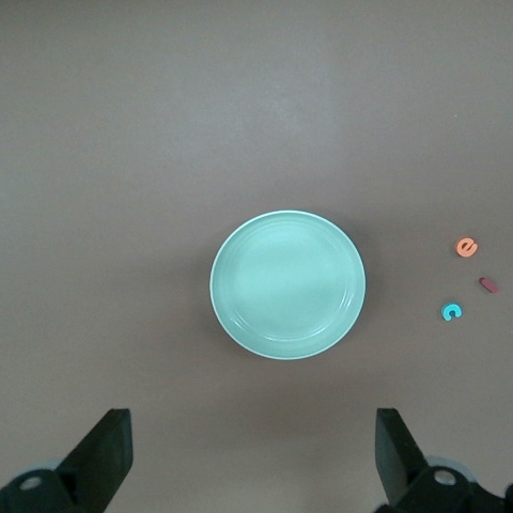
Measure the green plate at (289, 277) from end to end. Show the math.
Physical span ~ 19.7 cm
Opposite edges: (211, 284), (364, 284)
Span in pixels = 364 - 211 = 153 px
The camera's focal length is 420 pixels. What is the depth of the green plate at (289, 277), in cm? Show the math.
Depth = focal length * physical span / span in pixels = 420 * 19.7 / 153 = 54.1 cm
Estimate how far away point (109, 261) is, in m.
0.538
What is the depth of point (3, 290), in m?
0.542
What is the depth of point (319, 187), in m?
0.526
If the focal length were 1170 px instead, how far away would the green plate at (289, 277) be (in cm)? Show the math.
Depth = focal length * physical span / span in pixels = 1170 * 19.7 / 153 = 150.6 cm
